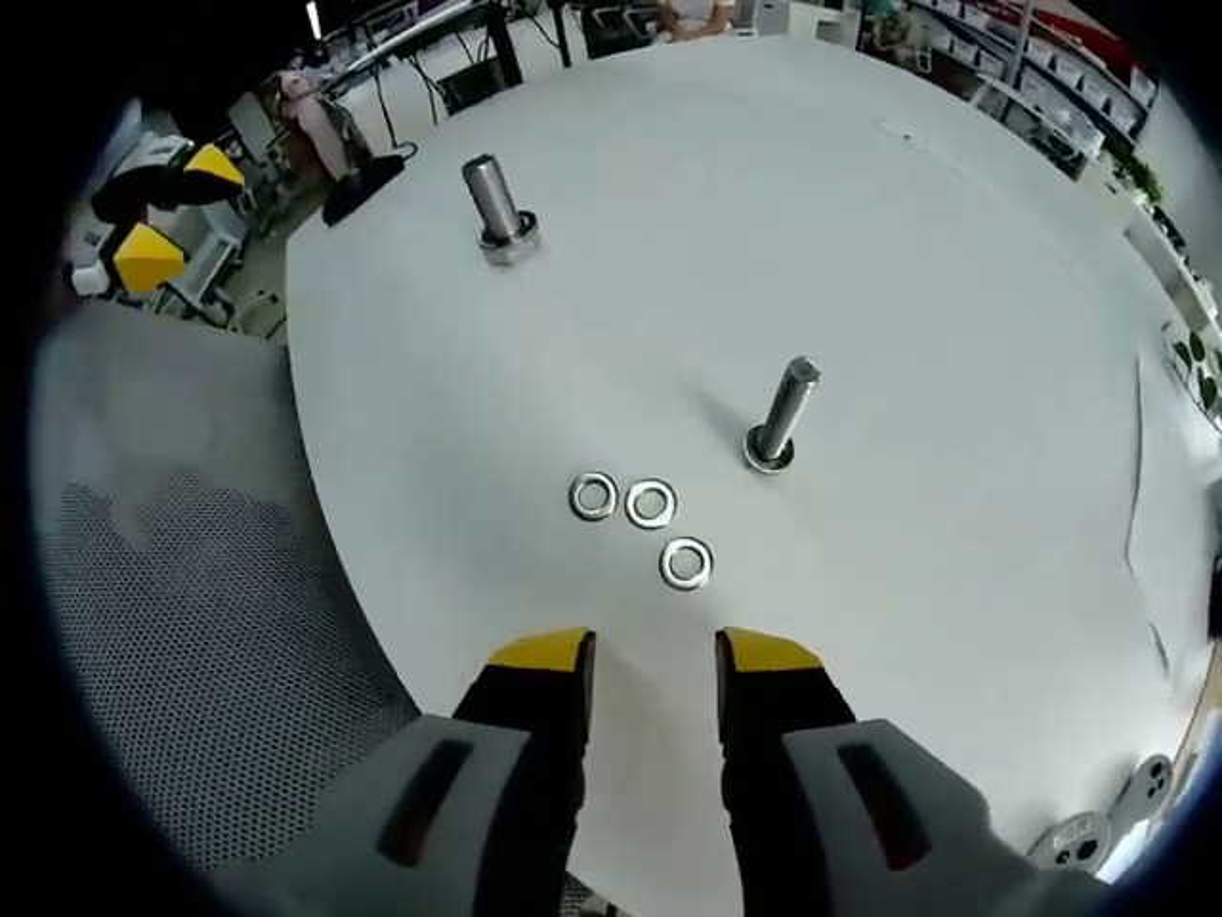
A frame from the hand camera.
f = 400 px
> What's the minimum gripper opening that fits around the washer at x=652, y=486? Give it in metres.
0.019 m or so.
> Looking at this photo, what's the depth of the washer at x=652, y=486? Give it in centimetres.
The washer at x=652, y=486 sits about 15.3 cm away.
